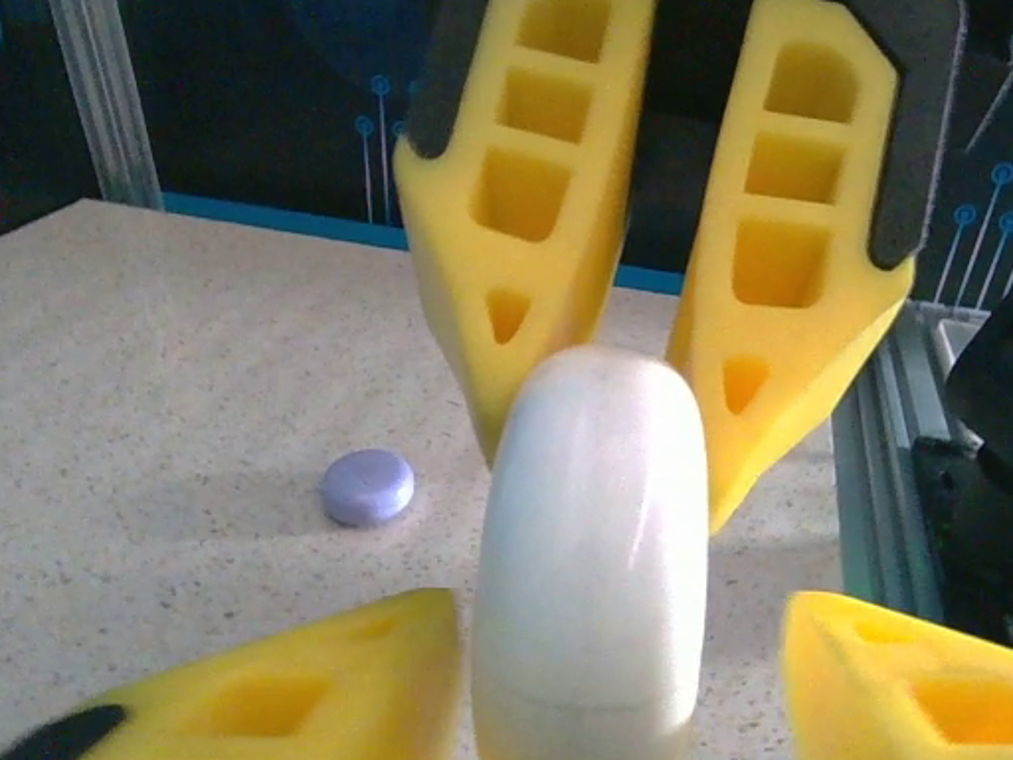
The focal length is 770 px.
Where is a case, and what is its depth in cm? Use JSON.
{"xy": [588, 547], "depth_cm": 6.1}
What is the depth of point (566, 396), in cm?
7.2
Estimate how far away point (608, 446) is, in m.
0.067
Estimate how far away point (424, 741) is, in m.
0.075
